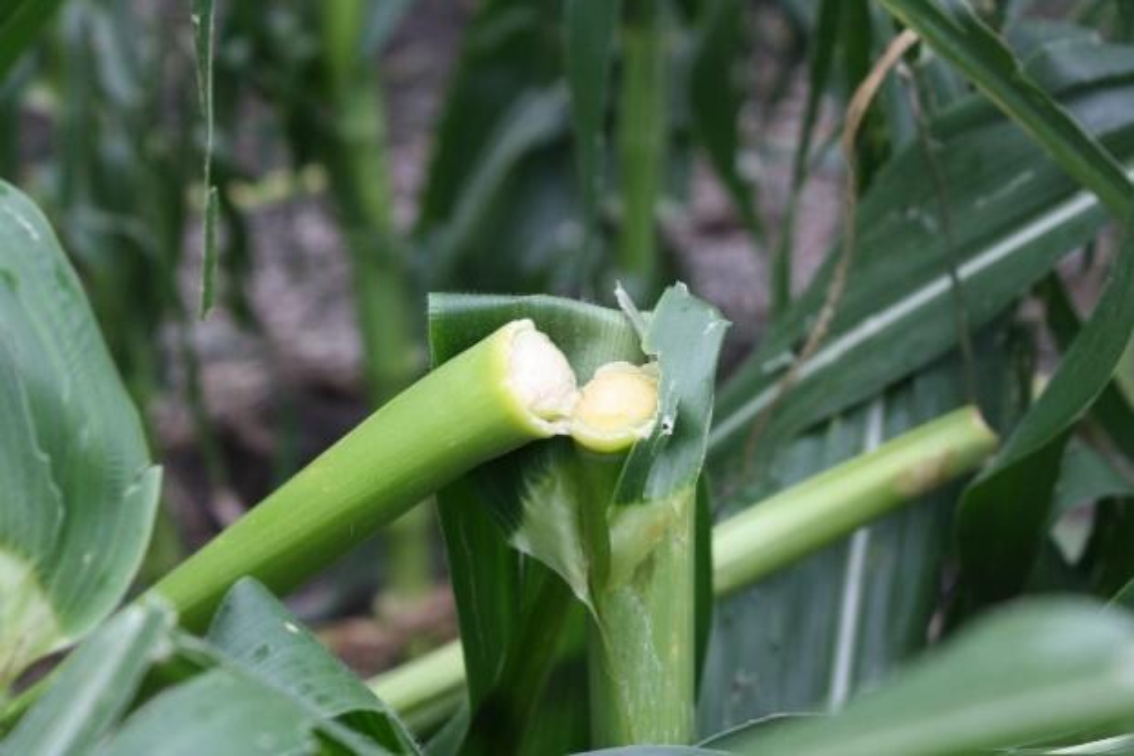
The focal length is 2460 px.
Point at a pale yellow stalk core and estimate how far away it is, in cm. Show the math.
Position in the image: (541, 377)
Edge pixels: (517, 322), (565, 431)
Span in the image = √((565 − 517)² + (431 − 322)²) = 119 px
Actual span ≈ 2.1 cm
Depth = focal length × actual span ÷ span in the image = 2460 × 2.1 ÷ 119 = 43.4 cm
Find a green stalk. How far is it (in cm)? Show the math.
Position in the image: (764, 534)
Edge pixels: (391, 703), (994, 435)
Span in the image = √((994 − 391)² + (703 − 435)²) = 660 px
Actual span ≈ 15.6 cm
Depth = focal length × actual span ÷ span in the image = 2460 × 15.6 ÷ 660 = 58.1 cm
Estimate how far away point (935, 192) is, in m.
0.635
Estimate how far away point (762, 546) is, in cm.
57.4
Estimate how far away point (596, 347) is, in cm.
45.9
